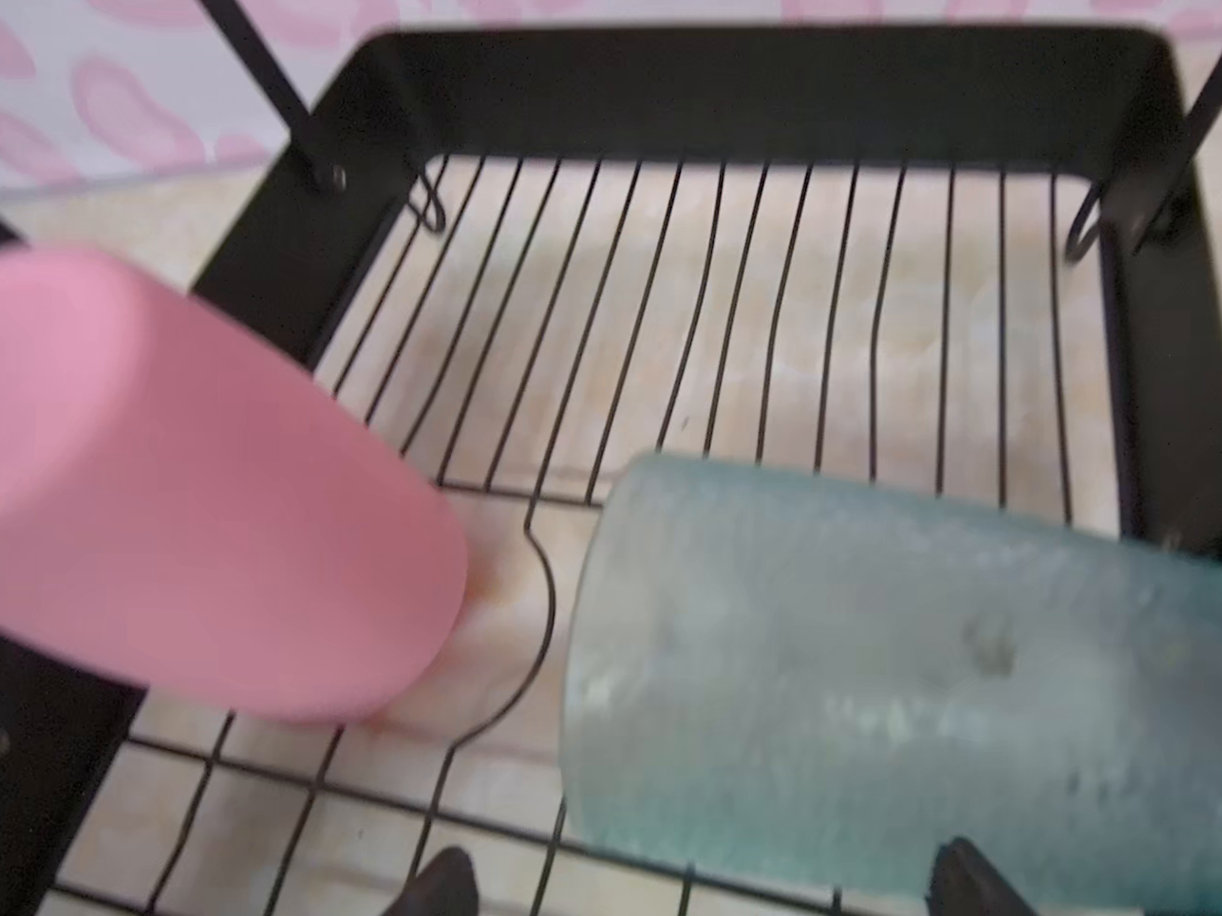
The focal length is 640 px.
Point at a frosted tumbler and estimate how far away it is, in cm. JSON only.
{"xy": [68, 446], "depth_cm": 11.0}
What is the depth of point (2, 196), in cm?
36.0
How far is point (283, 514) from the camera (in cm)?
14.4
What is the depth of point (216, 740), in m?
0.207
